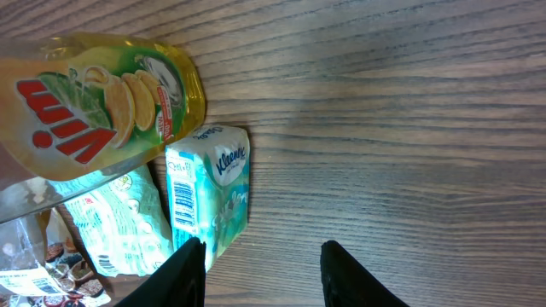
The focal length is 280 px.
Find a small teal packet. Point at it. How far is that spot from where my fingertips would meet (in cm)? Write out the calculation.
Where the fingertips would meet: pixel (269, 253), depth: about 9.5 cm
Small teal packet: pixel (209, 156), depth: about 13.6 cm
Forward = object depth - fingertip depth = 13.6 - 9.5 = 4.1 cm
Right of the fingertips: about -3.0 cm
Down from the fingertips: about -3.3 cm
Distance = sqrt(forward^2 + right^2 + down^2) = sqrt(4.1^2 + (-3.0)^2 + (-3.3)^2) = 6.1 cm
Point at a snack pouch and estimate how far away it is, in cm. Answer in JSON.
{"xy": [120, 222], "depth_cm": 20.5}
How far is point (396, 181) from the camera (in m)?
0.16
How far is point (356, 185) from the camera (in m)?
0.17
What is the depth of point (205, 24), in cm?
16.2
